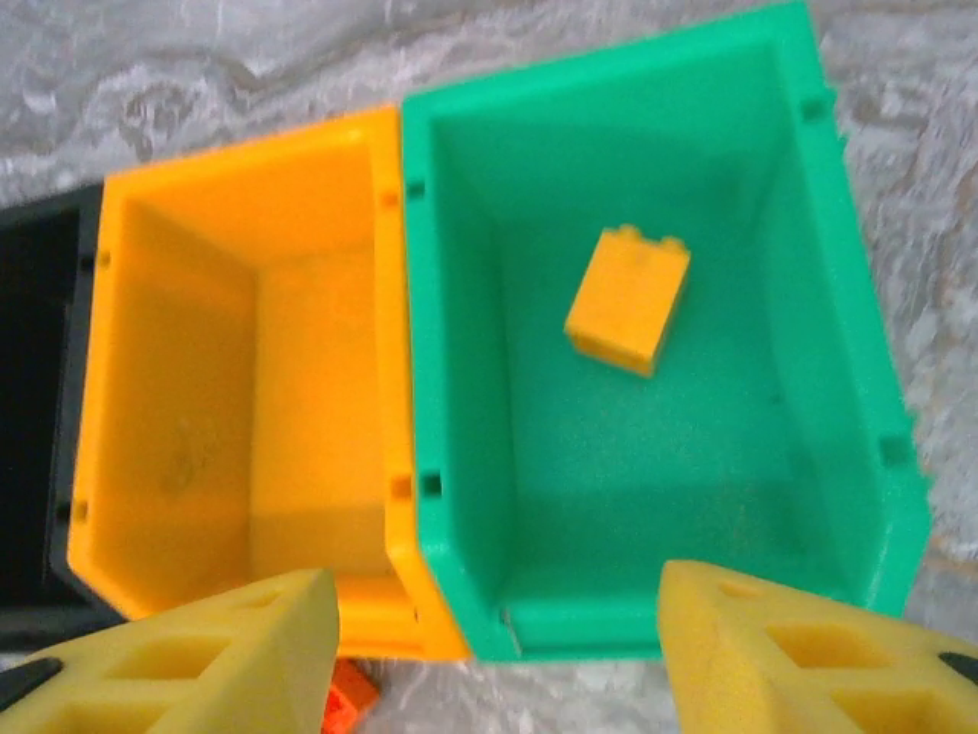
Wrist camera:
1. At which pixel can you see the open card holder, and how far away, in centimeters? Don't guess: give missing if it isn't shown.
missing
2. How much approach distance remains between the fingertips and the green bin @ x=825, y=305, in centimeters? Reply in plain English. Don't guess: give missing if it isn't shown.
Estimated 7.4 cm.
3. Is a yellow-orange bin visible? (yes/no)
yes
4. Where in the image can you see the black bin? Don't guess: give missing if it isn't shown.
x=38, y=383
